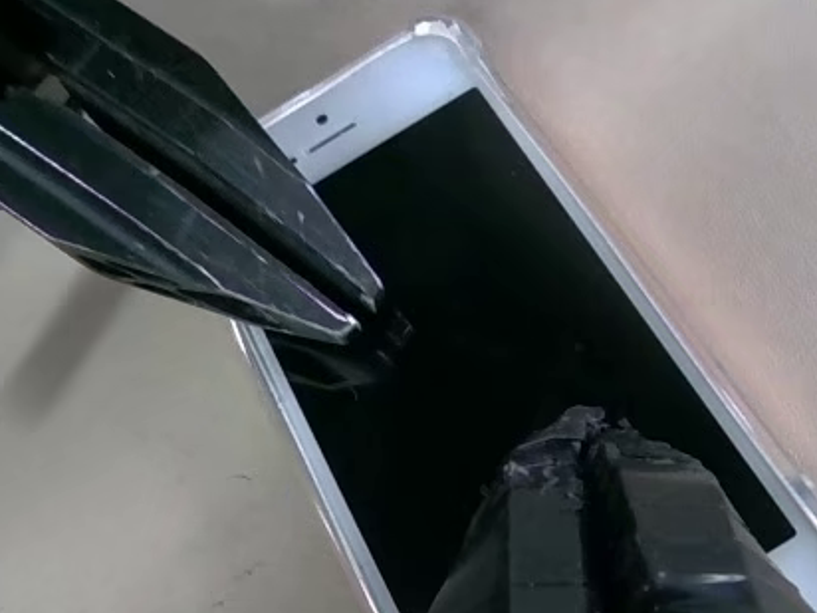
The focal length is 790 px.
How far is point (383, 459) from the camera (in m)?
0.115
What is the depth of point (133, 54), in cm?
10.1
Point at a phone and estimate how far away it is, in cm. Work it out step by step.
Location: (526, 306)
Opposite edges: (350, 565), (669, 319)
Span in the image = √((669 − 350)² + (565 − 319)²) = 403 px
Real span ≈ 5.8 cm
Distance from the camera = focal length × real span ÷ span in the image = 790 × 5.8 ÷ 403 = 11.4 cm
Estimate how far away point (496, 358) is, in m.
0.114
